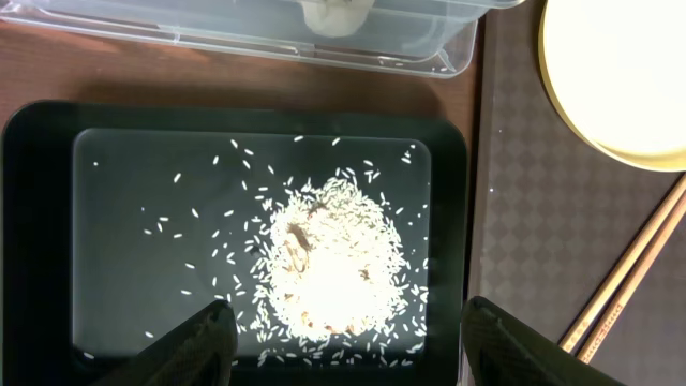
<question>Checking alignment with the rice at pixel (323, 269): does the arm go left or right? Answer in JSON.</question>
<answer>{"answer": "left"}</answer>
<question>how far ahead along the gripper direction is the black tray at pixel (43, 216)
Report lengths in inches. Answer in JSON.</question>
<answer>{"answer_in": 4.5}</answer>
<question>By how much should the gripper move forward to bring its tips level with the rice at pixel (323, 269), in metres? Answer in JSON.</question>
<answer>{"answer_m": 0.126}</answer>
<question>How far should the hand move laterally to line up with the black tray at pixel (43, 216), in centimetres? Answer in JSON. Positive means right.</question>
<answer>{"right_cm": -18.7}</answer>
